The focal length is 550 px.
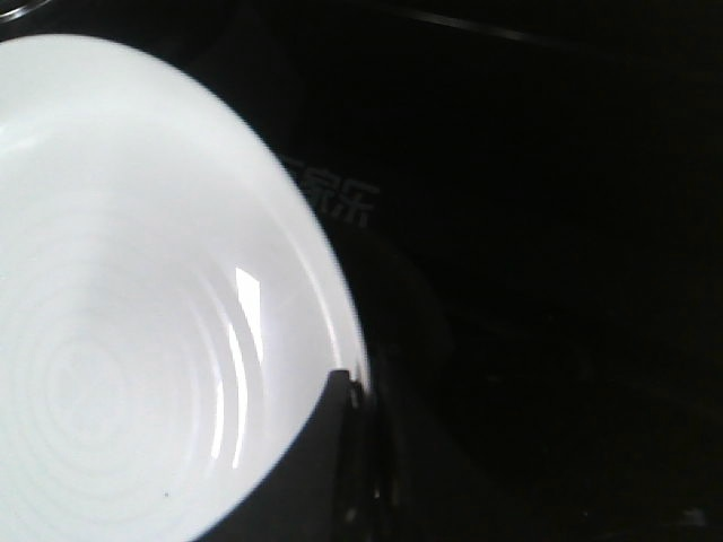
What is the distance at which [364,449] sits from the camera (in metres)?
0.09

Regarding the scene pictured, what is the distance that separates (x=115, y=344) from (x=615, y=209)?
0.15 metres

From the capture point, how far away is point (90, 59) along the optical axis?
0.14 metres

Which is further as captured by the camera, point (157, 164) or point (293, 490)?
point (157, 164)

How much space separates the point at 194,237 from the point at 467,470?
91 millimetres

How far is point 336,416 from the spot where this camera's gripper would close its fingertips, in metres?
0.03

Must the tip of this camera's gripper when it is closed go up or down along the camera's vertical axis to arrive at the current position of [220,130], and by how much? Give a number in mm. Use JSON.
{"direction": "up", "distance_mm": 63}

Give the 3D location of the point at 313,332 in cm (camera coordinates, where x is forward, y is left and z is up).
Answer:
(12.8, 1.0, -1.7)

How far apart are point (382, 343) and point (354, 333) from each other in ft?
0.21

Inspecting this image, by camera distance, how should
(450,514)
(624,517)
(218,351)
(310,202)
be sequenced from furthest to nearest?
(310,202), (624,517), (218,351), (450,514)

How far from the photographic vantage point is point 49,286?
5.72 inches

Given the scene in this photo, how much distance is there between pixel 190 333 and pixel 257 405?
2.4 cm

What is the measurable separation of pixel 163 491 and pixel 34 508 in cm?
3.8

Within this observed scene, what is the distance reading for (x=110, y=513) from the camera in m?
0.14

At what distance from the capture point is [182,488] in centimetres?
13.5

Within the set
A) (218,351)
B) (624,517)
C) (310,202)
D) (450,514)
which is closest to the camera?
(450,514)

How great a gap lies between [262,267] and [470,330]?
7.5 cm

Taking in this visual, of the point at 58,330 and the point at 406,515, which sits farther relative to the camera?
the point at 58,330

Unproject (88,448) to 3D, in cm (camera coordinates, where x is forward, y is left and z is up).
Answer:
(14.2, 6.8, -4.8)

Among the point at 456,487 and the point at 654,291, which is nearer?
the point at 456,487

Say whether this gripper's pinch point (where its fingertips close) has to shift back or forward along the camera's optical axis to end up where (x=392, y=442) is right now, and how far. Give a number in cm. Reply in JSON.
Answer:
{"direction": "back", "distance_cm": 3.3}

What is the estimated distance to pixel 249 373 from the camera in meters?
0.14

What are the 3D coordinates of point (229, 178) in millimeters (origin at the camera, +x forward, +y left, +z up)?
(136, 31, 19)

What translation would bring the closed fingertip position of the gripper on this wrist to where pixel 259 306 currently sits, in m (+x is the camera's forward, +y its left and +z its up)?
(0.018, 0.027, 0.020)

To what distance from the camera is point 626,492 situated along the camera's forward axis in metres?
0.16

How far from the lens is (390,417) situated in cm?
9.0

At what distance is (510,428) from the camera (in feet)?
0.55
